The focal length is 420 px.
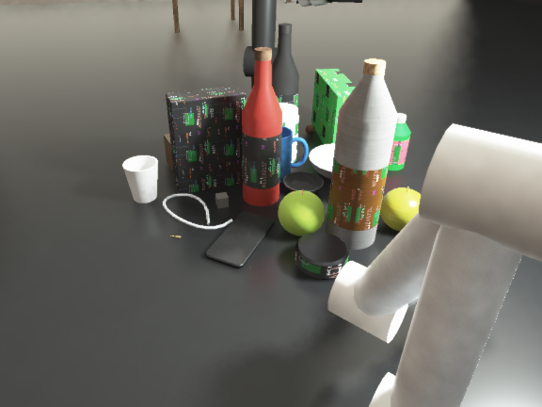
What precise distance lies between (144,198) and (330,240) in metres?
0.384

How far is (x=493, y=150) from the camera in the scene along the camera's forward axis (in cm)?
24.1

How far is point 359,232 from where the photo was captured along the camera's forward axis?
0.716 metres

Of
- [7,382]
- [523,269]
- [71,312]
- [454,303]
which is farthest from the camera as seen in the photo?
[523,269]

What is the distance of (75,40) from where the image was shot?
84.83 inches

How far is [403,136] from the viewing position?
3.066 ft

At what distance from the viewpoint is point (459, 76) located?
1.636 m

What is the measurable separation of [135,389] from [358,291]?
0.290m

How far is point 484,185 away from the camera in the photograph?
0.236 meters

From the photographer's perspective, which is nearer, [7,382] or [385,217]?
[7,382]

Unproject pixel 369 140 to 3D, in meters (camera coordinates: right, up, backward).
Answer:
(0.145, 0.093, -0.623)

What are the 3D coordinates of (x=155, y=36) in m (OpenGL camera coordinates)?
(-0.648, 0.941, -2.253)

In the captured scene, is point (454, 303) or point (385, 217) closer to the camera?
point (454, 303)

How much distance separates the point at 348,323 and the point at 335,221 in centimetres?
18.3

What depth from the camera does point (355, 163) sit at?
0.648m

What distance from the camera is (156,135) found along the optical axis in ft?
3.674

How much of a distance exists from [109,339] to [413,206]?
0.527 metres
